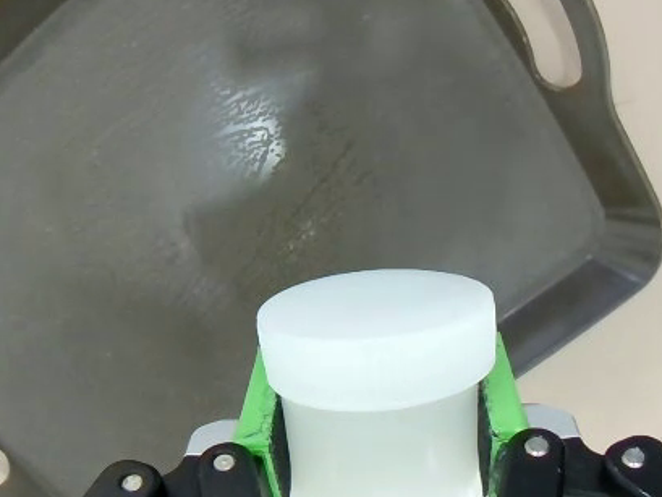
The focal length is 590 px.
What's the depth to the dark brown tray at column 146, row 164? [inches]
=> It's about 10.2 inches away.
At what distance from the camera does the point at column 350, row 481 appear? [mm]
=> The camera is 116 millimetres from the point at column 350, row 481.
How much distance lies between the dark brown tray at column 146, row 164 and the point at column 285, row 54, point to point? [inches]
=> Somewhere around 3.2 inches.
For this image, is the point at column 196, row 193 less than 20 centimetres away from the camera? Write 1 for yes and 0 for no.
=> 0
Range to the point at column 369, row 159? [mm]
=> Depth: 260 millimetres.
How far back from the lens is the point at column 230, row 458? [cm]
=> 10.4 centimetres or so.
